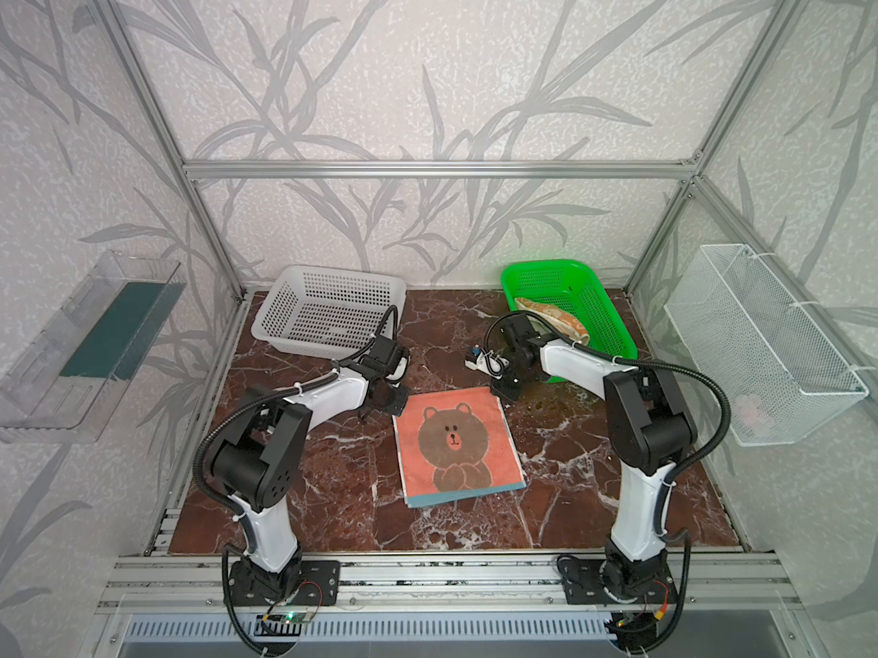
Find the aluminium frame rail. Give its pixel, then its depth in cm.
(192, 169), 95.9 cm
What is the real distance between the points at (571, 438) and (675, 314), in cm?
36.0
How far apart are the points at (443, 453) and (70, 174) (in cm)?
85.7
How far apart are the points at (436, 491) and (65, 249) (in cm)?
79.4
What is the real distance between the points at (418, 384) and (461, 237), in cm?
43.0
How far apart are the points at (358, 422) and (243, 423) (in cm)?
47.6
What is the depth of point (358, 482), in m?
0.88
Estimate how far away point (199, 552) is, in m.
0.79
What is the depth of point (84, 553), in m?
0.71
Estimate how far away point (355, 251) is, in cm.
118.3
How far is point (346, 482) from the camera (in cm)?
87.7
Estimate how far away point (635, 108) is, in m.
0.89
